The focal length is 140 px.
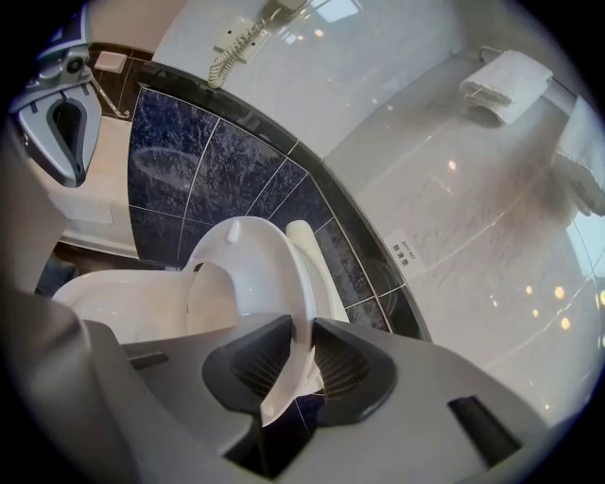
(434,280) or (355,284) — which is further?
(355,284)

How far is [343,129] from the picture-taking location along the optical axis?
37.8cm

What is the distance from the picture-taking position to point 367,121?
33.9cm

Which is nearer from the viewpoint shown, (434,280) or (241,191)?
(434,280)

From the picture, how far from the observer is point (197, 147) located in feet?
0.98

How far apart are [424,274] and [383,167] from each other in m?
0.26

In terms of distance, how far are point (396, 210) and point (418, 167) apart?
0.11 m

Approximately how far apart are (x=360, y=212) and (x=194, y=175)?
1.668ft

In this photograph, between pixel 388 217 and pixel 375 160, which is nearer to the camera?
pixel 388 217

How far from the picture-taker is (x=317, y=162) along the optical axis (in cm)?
46.0

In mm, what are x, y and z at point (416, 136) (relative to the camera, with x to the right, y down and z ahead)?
(270, -264, 239)

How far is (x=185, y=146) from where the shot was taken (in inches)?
11.08

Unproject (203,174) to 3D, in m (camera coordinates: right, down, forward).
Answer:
(-0.319, -0.230, 0.373)

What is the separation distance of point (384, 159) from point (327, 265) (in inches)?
12.41

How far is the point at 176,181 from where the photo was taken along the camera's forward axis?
1.147 feet

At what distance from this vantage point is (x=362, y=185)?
339mm

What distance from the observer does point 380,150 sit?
30.7 centimetres

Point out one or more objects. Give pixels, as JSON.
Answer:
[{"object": "toilet seat", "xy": [254, 275]}]
